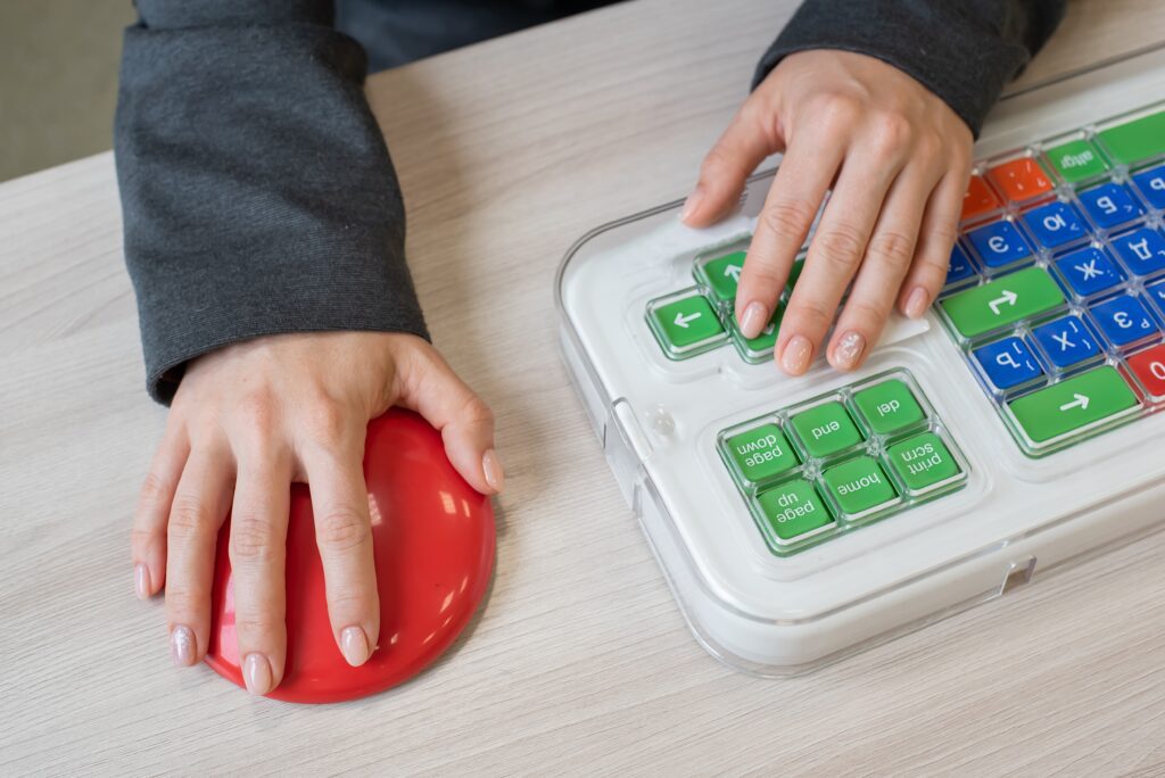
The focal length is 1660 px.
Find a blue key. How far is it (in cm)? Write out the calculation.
Position in the image: (1008, 362)
Opposite edges: (973, 352), (1042, 372)
Size in pixels = sqrt((1042 - 973)^2 + (372 - 352)^2) = 72 px
Actual size: about 2.5 cm
Distance from the camera = focal length * actual size / size in pixels = 1660 * 2.5 / 72 = 57.6 cm
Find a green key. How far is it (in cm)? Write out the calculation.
Position in the image: (1002, 301)
Opposite edges: (949, 317), (1057, 286)
Size in pixels = sqrt((1057 - 949)^2 + (317 - 286)^2) = 112 px
Actual size: about 4.1 cm
Distance from the camera = focal length * actual size / size in pixels = 1660 * 4.1 / 112 = 60.8 cm
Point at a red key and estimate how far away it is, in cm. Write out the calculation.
Position in the image: (1019, 180)
Opposite edges: (986, 175), (1051, 183)
Size in pixels = sqrt((1051 - 986)^2 + (183 - 175)^2) = 65 px
Actual size: about 2.4 cm
Distance from the camera = focal length * actual size / size in pixels = 1660 * 2.4 / 65 = 61.3 cm
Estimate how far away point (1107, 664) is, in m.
0.56
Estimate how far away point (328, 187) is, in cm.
63.0
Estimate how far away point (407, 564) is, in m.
0.57
